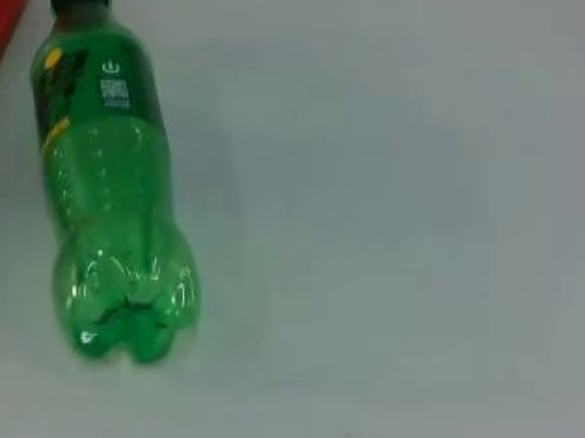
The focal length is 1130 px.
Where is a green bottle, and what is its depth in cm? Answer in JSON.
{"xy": [127, 284], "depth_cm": 45.7}
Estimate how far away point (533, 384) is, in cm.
47.7
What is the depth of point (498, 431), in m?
0.462
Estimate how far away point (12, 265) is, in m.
0.525
